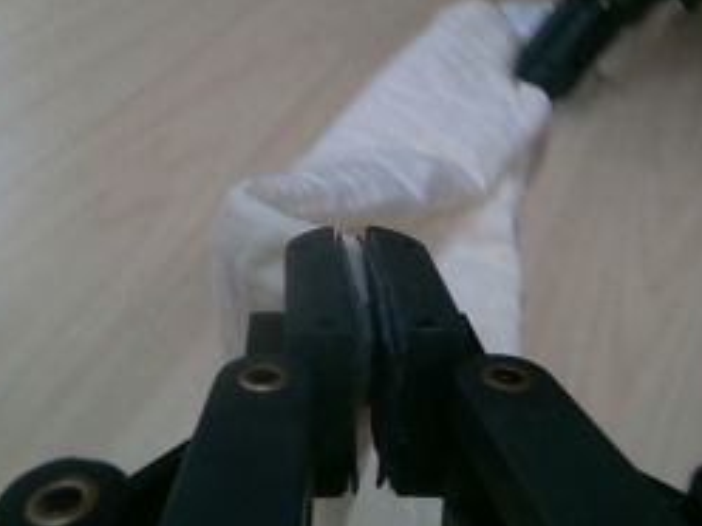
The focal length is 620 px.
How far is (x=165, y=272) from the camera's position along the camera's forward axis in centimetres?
20.7

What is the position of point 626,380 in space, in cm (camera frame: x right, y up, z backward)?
(8.5, -3.6, -20.0)

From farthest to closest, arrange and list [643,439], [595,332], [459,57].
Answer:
[459,57], [595,332], [643,439]

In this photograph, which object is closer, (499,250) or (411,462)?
(411,462)

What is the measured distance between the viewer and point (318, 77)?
286mm

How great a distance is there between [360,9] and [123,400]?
0.245 meters

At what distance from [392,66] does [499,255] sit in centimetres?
11.4

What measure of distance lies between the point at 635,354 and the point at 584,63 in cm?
13.2

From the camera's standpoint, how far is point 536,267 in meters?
0.225

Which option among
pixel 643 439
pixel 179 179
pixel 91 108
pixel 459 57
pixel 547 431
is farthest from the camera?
pixel 459 57

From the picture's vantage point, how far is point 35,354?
0.183 m

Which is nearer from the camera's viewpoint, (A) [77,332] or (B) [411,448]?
(B) [411,448]

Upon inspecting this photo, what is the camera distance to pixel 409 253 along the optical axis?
0.096 m

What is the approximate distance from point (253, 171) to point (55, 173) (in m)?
0.079

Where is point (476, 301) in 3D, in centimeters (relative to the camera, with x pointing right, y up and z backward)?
(4.1, -1.3, -21.0)

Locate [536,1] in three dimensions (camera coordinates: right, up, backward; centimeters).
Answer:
(10.3, 14.7, -34.9)

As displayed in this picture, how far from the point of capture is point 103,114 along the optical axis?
0.256m

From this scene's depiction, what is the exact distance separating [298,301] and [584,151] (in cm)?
22.0

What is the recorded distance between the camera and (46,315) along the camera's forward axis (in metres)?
0.192

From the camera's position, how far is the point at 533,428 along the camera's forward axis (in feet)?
0.208

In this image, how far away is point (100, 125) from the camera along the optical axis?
0.252 meters

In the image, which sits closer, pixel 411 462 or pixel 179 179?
pixel 411 462

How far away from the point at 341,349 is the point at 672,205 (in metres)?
0.220
